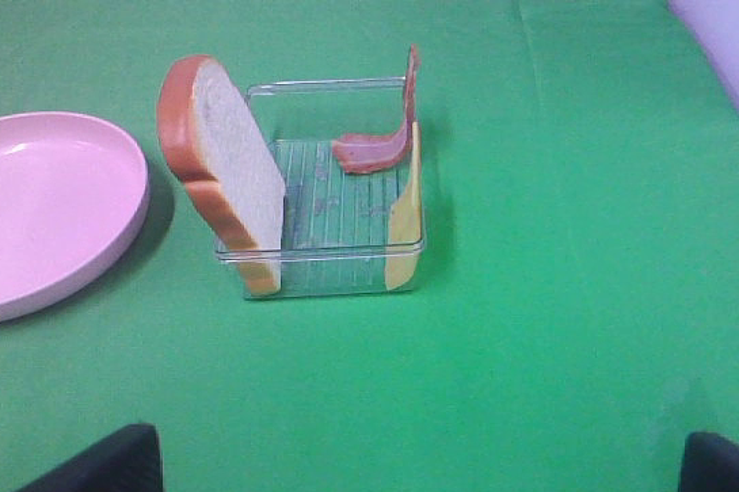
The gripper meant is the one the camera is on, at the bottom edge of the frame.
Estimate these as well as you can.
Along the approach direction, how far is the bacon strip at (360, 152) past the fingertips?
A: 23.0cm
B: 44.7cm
B
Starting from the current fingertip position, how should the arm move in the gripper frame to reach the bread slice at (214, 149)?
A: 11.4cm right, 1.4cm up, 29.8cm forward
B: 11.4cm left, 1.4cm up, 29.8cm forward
B
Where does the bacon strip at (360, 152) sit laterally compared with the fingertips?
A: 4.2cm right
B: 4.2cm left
B
